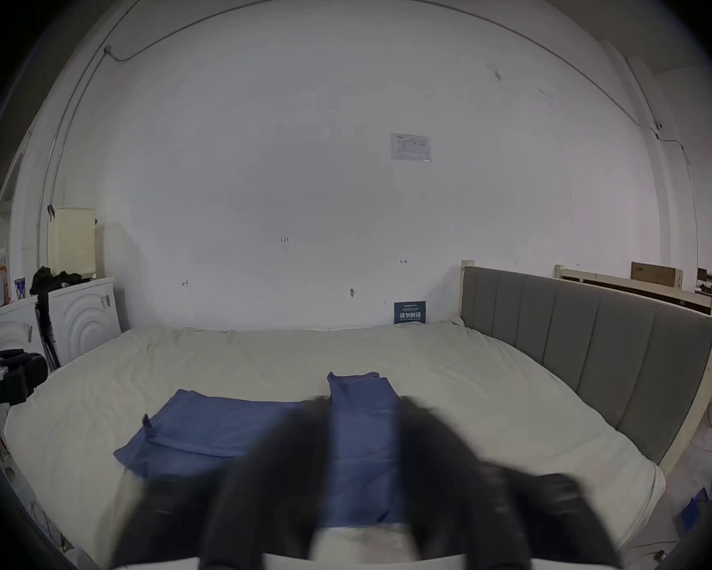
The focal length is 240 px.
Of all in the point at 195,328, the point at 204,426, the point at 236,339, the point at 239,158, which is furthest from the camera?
the point at 195,328

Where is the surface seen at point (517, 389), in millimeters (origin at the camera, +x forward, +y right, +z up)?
(489, 429, -275)

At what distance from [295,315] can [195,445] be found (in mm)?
880

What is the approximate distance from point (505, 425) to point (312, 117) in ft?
4.97

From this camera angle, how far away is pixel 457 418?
0.44 m

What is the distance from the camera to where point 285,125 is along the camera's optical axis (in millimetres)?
1074

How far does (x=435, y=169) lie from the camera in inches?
45.42

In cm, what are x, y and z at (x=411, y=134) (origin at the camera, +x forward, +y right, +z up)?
(111.9, 29.3, 83.5)

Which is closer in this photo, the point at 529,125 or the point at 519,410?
the point at 519,410

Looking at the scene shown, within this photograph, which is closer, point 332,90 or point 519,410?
point 519,410

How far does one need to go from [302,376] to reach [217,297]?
2.642ft

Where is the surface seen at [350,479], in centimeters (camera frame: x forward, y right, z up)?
(31.1, -1.3, -32.8)

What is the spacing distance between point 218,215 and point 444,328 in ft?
4.33

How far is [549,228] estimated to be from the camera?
123.5cm

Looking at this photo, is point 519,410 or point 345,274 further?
point 345,274

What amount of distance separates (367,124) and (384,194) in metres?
0.42

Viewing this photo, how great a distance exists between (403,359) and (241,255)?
956 mm

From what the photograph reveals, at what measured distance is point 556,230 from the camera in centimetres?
124.0

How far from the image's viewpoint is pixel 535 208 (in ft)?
3.97

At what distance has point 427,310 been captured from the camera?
1.25 m

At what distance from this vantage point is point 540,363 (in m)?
0.55

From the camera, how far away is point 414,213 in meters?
1.18

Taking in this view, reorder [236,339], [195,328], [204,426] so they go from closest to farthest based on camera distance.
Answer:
[204,426] < [236,339] < [195,328]
